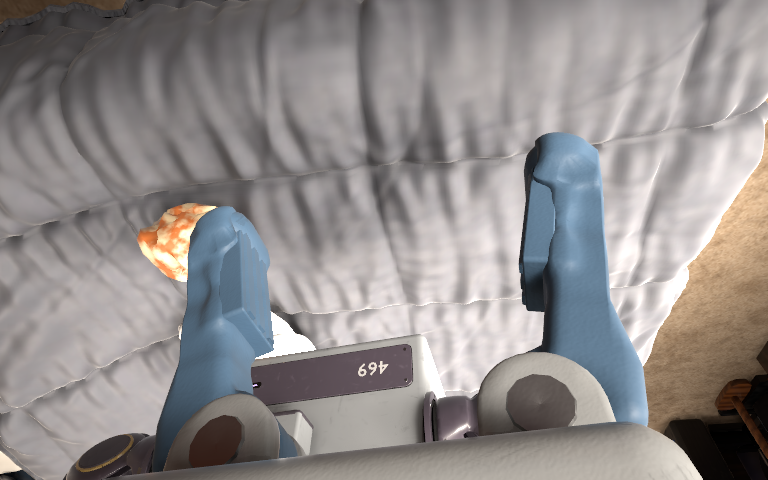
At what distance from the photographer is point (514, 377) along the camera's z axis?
0.066 meters

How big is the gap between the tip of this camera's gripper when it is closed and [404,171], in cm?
64.1

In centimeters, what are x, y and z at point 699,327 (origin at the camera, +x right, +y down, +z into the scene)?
(145.3, 40.3, 206.0)

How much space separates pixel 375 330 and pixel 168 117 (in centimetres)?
60.0

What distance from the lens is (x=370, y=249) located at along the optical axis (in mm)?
852

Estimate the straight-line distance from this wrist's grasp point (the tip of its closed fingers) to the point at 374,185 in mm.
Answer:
659

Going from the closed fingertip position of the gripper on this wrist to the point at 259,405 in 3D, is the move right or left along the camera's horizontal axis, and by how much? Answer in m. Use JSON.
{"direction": "left", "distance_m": 0.021}

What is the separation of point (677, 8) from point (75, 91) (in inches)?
33.33

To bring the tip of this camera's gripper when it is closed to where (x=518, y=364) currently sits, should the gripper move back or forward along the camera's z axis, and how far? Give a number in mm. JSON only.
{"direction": "back", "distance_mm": 55}

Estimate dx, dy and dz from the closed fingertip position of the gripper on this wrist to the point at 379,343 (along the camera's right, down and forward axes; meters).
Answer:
(-0.006, 0.130, 0.396)

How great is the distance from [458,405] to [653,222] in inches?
23.16

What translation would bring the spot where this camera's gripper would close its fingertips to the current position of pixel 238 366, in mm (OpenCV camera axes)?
(-30, 36, -32)

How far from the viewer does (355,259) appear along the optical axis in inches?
34.09

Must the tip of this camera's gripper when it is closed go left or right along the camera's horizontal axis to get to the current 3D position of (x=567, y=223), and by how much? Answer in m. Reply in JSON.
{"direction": "right", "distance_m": 0.036}

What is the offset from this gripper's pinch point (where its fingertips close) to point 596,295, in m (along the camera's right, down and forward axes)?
(0.035, 0.019, -0.047)

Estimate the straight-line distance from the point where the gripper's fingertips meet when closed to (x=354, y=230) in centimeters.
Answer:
69.8

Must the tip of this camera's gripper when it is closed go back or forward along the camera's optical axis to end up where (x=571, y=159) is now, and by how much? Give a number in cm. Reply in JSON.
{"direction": "back", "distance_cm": 2.5}

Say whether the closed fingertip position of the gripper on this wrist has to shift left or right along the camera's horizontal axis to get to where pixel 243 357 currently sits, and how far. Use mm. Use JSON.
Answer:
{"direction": "left", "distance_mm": 31}

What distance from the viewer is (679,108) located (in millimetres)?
675

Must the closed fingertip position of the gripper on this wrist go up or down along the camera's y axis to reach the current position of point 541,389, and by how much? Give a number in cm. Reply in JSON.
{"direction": "down", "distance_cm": 3.1}
